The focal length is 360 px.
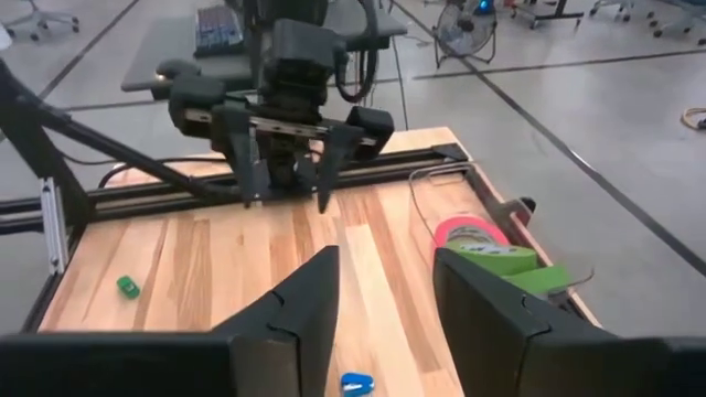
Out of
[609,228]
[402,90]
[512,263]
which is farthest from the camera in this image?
[402,90]

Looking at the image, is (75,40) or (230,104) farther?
(75,40)

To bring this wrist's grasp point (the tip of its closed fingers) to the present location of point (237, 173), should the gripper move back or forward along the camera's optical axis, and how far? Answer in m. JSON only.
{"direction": "forward", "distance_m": 0.172}

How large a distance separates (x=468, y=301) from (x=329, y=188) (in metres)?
0.23

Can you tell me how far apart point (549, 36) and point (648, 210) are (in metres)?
2.83

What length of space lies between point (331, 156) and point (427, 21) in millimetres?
4592

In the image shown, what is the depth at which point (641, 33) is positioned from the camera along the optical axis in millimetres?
3966

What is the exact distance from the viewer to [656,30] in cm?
403.9

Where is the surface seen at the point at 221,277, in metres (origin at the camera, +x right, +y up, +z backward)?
(-0.208, -0.121, -0.558)

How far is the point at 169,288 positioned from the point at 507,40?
426.9 cm

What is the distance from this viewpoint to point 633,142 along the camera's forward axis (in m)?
2.37

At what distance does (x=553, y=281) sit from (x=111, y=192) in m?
0.75

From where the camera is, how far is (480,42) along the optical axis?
11.022ft

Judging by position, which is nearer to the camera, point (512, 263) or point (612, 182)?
point (512, 263)

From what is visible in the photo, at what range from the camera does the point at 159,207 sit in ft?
2.16

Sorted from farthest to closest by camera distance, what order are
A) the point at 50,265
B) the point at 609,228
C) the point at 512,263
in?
1. the point at 609,228
2. the point at 50,265
3. the point at 512,263

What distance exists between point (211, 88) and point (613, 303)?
1757 mm

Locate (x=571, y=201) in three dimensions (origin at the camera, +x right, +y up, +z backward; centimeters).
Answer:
(119.6, -0.6, -194.9)

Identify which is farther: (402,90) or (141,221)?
(402,90)

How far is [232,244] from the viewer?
1.997 feet

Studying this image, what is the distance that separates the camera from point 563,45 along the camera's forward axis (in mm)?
3731

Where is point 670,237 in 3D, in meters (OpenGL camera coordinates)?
(1.556, -0.185, -1.744)

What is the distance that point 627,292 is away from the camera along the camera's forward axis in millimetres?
1509

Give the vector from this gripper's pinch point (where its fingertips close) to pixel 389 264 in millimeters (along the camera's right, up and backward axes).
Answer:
(48, -84, -467)

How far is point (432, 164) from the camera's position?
750 millimetres

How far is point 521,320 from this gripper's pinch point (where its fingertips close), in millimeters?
50

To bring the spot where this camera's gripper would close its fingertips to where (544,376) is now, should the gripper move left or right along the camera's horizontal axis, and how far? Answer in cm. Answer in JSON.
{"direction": "right", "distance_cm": 1.8}
